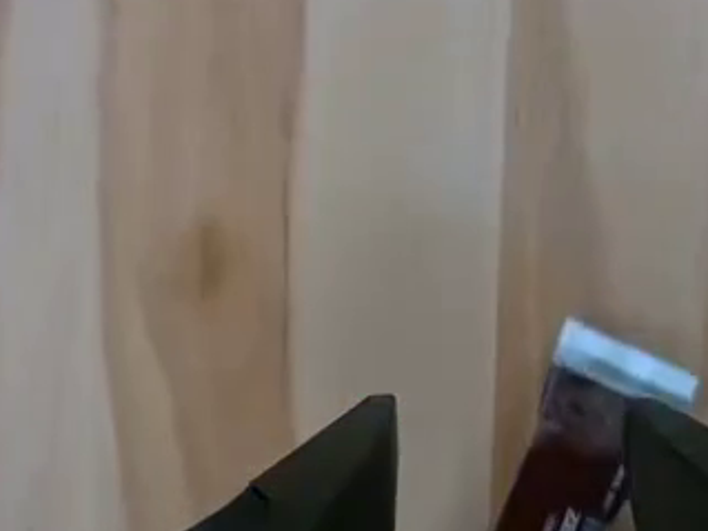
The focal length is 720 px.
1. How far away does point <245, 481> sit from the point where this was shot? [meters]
0.16 meters
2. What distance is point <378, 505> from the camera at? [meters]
0.08 meters
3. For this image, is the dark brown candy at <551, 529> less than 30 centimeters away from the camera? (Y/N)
Y
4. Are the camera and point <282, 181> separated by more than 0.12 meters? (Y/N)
Y
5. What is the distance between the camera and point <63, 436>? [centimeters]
16 centimeters
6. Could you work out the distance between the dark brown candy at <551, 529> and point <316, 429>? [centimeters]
5 centimeters
